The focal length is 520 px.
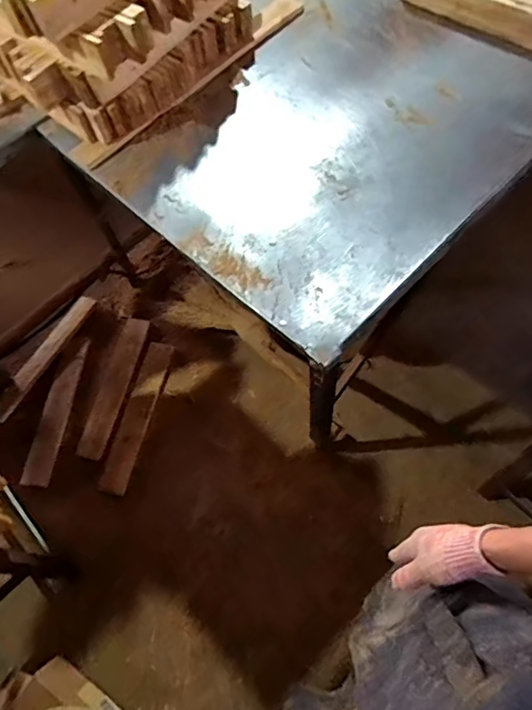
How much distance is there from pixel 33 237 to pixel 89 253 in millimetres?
223

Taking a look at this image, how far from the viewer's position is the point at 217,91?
125.1cm

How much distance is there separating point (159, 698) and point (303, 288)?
41.28 inches

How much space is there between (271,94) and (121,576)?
1304 millimetres

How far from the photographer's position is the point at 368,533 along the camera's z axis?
4.544 feet

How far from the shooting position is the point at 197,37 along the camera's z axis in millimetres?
1199

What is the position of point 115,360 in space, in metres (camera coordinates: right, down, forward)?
(-0.479, 0.016, 1.660)

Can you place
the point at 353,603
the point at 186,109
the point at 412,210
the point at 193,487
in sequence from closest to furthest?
the point at 412,210 < the point at 186,109 < the point at 353,603 < the point at 193,487

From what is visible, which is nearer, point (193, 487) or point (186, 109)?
point (186, 109)

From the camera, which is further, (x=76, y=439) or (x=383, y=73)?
(x=76, y=439)

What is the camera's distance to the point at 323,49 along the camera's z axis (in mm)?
1289

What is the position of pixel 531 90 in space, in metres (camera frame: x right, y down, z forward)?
(0.616, -0.613, 1.212)

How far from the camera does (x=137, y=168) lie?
3.731 feet

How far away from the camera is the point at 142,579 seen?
1409 millimetres

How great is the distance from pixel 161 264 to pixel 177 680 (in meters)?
1.189

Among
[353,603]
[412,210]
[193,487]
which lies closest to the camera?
[412,210]

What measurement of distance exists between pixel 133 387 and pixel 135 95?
32.81 inches

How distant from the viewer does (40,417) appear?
5.253ft

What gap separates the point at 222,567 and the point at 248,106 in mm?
1172

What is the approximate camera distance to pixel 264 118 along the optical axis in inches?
48.27

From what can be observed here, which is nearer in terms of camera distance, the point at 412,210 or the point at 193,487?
the point at 412,210

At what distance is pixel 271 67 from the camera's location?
1273mm

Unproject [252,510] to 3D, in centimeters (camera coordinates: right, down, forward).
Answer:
(-3.7, 43.3, 145.9)
